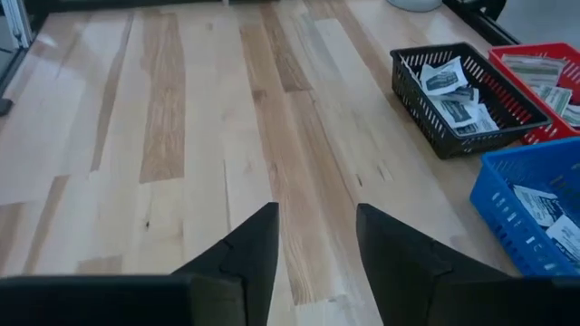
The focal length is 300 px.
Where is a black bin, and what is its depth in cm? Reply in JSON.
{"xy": [518, 117], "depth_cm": 32.3}
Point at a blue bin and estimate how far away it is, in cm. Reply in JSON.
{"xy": [538, 167], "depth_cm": 28.6}
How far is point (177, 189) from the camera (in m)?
0.30
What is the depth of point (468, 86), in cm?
38.0
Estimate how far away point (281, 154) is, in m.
0.33
